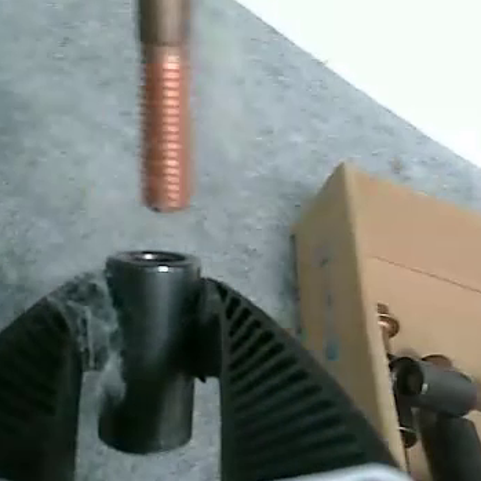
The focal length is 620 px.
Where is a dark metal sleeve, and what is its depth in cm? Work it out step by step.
Pixel: (155, 287)
Edge pixels: (145, 452), (154, 251)
Apparent size = √((154 - 145)² + (452 - 251)²) = 201 px
Real size ≈ 3.7 cm
Distance from the camera = focal length · real size / apparent size = 620 · 3.7 / 201 = 11.4 cm
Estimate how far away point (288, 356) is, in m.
0.101
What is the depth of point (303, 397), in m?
0.092
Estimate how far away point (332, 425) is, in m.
0.087
